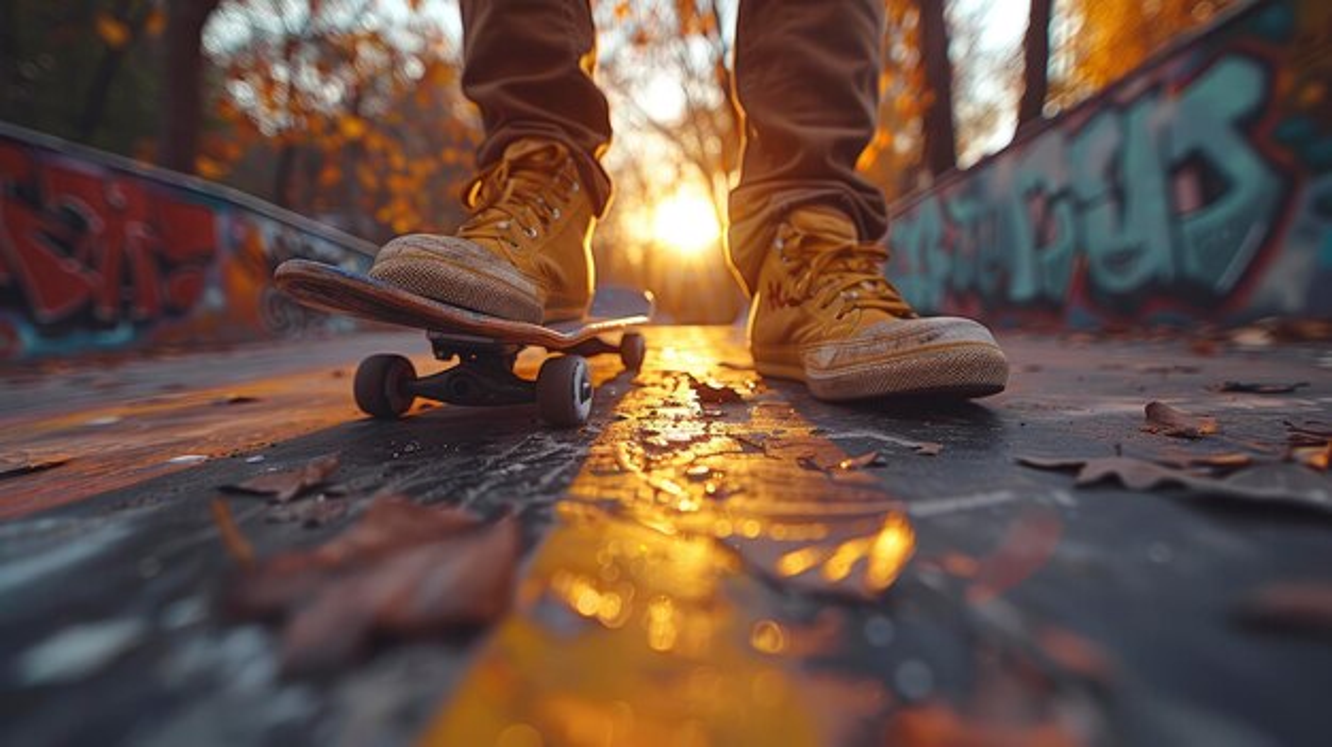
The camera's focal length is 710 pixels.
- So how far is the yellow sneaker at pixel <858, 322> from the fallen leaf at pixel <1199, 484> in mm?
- 328mm
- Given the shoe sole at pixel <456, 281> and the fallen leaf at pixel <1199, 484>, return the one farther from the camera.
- the shoe sole
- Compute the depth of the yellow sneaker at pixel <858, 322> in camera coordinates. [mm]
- 662mm
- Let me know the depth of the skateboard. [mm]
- 633mm
